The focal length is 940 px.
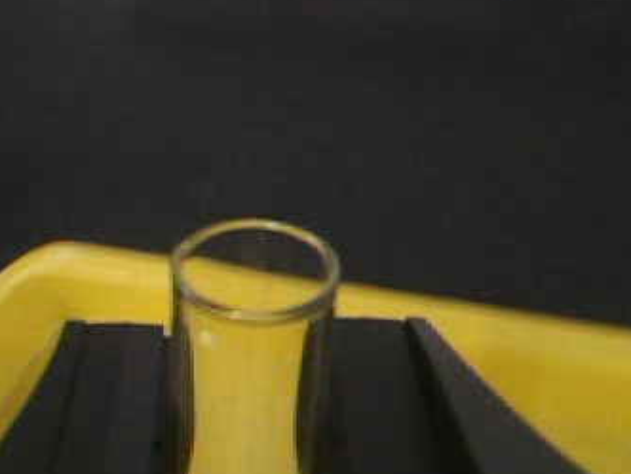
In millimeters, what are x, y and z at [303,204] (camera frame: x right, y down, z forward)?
(-6, -15, 437)

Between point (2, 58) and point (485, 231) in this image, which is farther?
point (2, 58)

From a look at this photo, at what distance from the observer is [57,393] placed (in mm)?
95

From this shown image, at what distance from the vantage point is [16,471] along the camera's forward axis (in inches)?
3.26

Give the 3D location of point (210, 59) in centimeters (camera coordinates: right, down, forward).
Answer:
(-6.2, -10.4, 54.3)

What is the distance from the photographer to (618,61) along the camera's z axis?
0.43 meters

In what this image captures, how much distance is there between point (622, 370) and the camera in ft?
0.98

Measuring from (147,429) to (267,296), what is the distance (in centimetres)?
2.0

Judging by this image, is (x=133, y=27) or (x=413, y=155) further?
(x=133, y=27)

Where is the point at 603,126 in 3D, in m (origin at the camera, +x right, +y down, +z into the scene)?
(0.121, -0.047, 0.405)

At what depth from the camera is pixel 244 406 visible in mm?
96

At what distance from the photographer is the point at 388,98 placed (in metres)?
0.47

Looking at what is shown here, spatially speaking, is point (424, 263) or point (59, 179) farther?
point (59, 179)

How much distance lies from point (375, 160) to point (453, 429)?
0.35 metres

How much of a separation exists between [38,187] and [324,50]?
17.8 cm

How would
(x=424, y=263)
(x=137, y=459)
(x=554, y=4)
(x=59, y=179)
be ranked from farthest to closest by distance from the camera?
1. (x=59, y=179)
2. (x=554, y=4)
3. (x=424, y=263)
4. (x=137, y=459)

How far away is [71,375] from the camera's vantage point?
0.10 m

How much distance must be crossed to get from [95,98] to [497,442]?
50.8 centimetres

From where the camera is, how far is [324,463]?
0.10 meters

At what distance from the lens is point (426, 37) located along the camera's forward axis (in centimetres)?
48.6

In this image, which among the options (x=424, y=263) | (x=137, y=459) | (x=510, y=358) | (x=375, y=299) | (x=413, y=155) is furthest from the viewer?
(x=413, y=155)

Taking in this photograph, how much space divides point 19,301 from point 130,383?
1.161 feet

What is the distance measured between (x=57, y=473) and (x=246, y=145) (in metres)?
0.40
